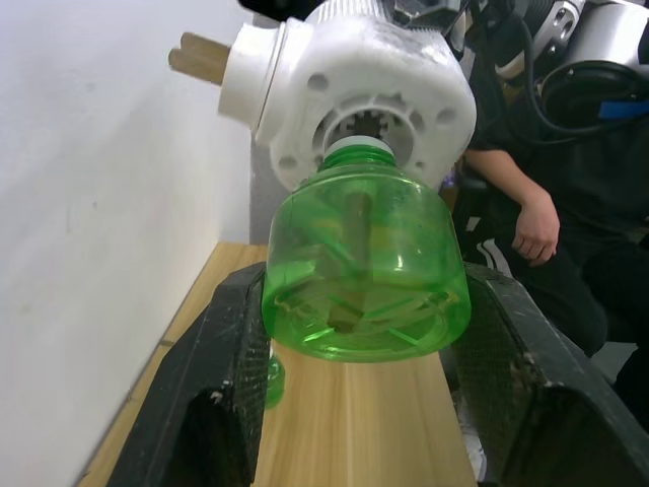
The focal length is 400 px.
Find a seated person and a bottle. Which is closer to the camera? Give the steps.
Seated person: at (537, 204), depth ≈ 87.6 cm
Bottle: at (365, 264), depth ≈ 7.2 cm
Compare the depths: 7.2 < 87.6
Closer: bottle
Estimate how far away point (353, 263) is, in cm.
7.3
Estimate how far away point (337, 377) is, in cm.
38.5
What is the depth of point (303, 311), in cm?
8.0
